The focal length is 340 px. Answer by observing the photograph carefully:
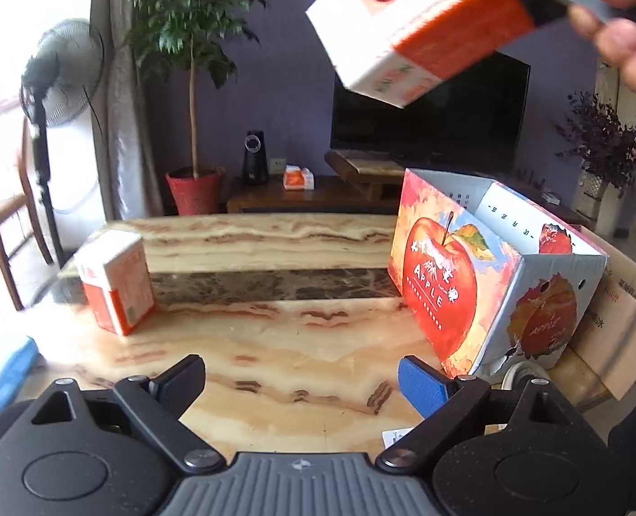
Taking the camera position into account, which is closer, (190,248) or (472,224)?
(472,224)

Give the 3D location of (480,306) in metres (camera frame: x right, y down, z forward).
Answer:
(0.194, 0.055, 0.362)

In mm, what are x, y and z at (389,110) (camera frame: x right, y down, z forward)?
(328, -678, 1406)

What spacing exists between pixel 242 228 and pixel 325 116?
43.63 inches

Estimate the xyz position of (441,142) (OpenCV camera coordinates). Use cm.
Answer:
(61.9, -58.3, 153.3)

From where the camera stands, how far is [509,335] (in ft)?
1.165

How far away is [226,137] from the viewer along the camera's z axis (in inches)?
62.81

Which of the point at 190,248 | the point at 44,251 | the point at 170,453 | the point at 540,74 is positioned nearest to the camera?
the point at 170,453

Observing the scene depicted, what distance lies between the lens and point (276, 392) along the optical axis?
39.0 cm

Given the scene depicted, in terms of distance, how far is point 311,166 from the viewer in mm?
1782

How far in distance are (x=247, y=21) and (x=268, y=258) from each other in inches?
53.26

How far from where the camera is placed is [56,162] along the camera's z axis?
1.061m

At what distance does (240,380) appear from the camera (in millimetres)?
403

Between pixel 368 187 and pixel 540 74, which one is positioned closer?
pixel 368 187

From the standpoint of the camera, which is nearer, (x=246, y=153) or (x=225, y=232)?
(x=225, y=232)

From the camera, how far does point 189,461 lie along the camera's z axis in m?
0.055

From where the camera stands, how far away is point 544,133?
1.881 metres

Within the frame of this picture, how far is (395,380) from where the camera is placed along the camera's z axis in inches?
16.59

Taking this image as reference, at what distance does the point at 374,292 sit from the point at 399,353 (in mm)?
157

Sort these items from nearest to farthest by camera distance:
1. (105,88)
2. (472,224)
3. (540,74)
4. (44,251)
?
1. (472,224)
2. (105,88)
3. (44,251)
4. (540,74)

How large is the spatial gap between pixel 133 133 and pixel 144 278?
3.417 ft

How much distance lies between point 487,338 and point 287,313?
0.307 metres

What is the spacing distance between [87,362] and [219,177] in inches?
42.80
